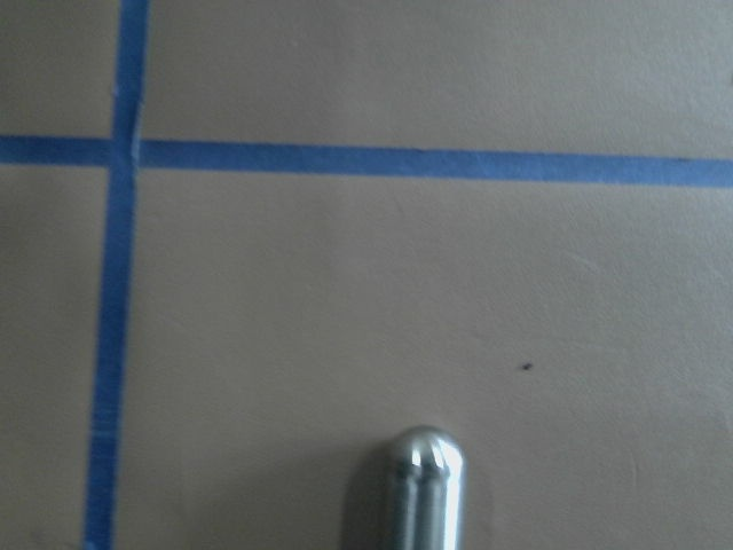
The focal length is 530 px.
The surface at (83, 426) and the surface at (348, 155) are twelve centimetres apart.
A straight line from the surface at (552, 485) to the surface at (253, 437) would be ten centimetres long.
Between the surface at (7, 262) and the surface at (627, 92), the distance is twenty-one centimetres.
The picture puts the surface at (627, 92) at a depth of eighteen centimetres.
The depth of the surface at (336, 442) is seventeen centimetres.
